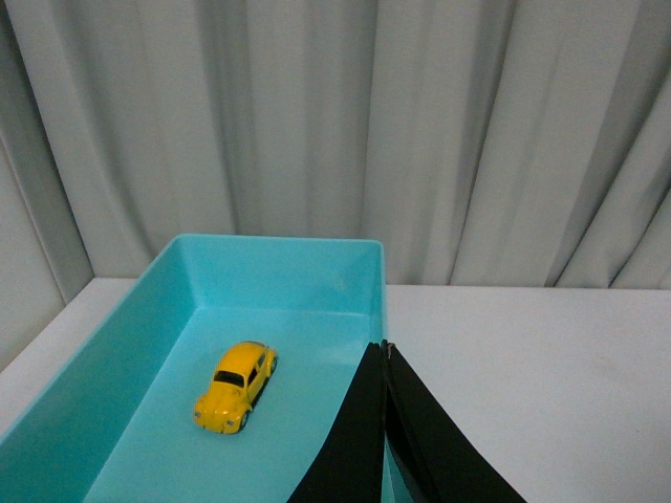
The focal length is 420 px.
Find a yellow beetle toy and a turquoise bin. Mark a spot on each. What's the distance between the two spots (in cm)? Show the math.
Yellow beetle toy: at (236, 387), depth: about 37.8 cm
Turquoise bin: at (158, 347), depth: about 44.1 cm
Difference in the image plane: about 10.0 cm
Depth difference = 44.1 - 37.8 = 6.3 cm
Total distance = sqrt(difference in the image plane^2 + depth difference^2) = sqrt(10.0^2 + 6.3^2) = 11.8 cm
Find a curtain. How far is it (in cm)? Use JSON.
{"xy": [419, 137], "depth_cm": 45.6}
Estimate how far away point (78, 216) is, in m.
0.535
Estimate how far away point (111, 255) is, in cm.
57.2
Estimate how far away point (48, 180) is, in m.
0.493
